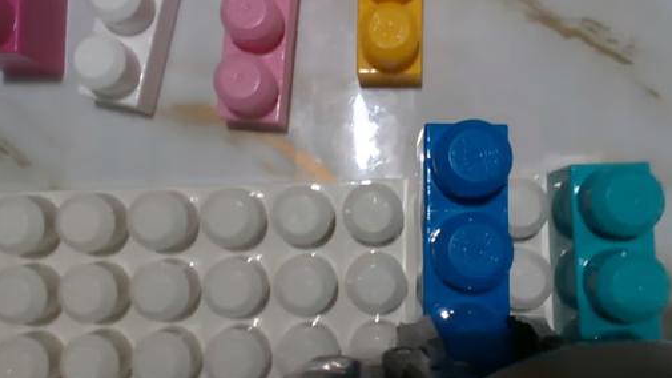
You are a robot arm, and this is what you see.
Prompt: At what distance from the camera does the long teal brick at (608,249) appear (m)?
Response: 0.232

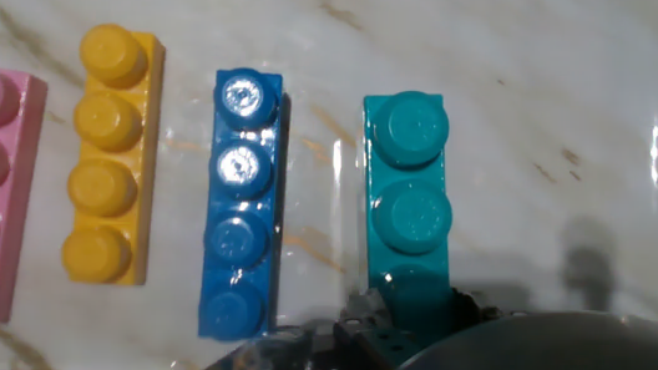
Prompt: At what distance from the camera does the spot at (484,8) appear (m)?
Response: 0.259

